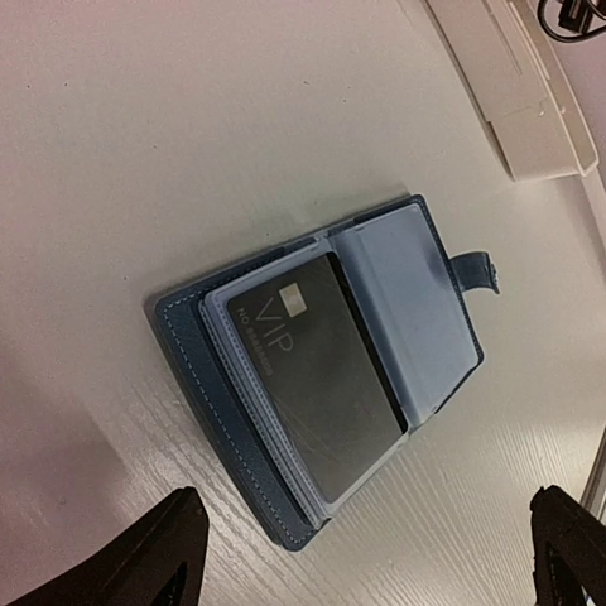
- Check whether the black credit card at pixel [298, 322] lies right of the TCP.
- No
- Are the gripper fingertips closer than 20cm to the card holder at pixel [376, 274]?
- Yes
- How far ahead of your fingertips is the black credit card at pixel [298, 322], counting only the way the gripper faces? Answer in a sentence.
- The gripper's remaining advance to be level with the black credit card at pixel [298, 322] is 2.9in.
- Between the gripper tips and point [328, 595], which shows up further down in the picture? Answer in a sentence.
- Point [328, 595] is further down in the picture.
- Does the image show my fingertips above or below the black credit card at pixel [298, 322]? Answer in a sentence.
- In the image, the fingertips are below the black credit card at pixel [298, 322].
